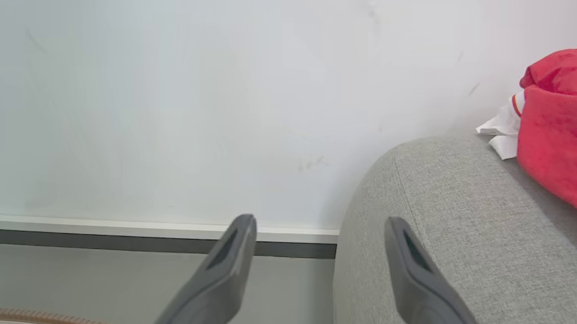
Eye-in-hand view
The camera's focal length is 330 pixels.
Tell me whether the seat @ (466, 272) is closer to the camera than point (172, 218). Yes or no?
yes
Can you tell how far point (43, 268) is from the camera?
23.5 inches
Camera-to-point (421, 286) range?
2.8 inches
